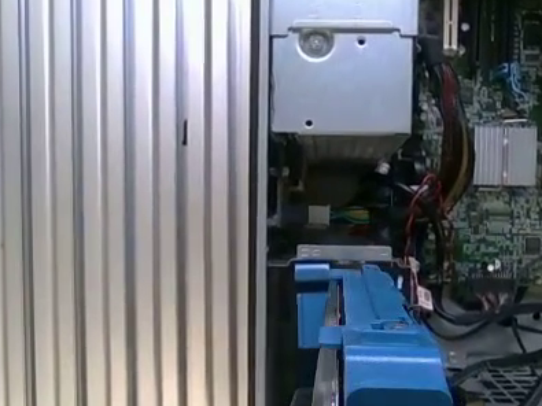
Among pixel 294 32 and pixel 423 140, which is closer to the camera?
pixel 294 32

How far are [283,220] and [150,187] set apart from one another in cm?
17.7

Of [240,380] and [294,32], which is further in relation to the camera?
[240,380]

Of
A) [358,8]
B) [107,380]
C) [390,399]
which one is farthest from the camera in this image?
[107,380]

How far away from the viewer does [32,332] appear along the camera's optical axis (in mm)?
420

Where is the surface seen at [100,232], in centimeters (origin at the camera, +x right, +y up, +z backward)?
(-12.6, -2.3, -41.6)

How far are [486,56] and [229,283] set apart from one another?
247 mm

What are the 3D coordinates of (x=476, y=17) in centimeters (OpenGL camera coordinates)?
(14.5, 13.1, -38.1)

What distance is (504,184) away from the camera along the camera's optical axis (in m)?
0.375

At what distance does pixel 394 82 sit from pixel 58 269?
0.295 m

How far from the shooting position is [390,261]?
249 mm

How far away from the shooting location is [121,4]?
42.6cm

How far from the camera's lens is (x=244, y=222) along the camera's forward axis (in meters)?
0.410

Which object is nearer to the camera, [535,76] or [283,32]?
[283,32]

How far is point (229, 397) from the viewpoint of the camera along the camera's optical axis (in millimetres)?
405

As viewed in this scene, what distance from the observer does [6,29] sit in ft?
1.411

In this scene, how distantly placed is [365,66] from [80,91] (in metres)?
0.260

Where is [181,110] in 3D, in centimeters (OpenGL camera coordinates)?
(-6.6, 6.8, -41.9)

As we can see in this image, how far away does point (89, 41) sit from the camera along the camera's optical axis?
0.425m

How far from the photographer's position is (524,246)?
0.375m

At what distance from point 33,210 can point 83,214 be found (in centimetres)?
3.7

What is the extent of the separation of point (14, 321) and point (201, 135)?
0.198m

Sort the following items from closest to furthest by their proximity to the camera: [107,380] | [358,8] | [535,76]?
[358,8]
[535,76]
[107,380]
